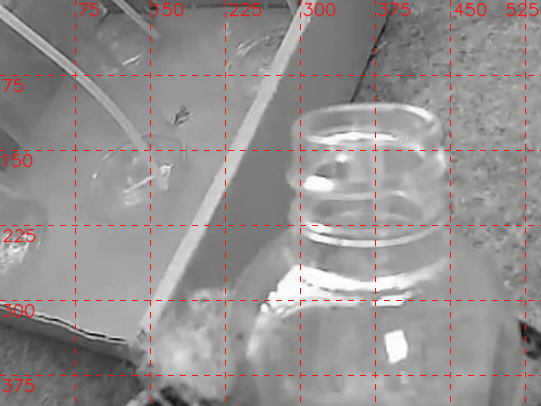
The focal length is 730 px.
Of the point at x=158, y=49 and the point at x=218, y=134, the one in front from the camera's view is the point at x=218, y=134.
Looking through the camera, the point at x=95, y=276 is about 9.7 inches away.
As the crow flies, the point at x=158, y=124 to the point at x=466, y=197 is 4.9 inches.
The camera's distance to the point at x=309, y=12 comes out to 8.3 inches.
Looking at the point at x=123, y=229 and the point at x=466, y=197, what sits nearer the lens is the point at x=466, y=197.
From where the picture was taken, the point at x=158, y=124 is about 10.7 inches away.
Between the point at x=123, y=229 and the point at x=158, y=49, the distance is 3.4 inches.
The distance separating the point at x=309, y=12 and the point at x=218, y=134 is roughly 2.5 inches.
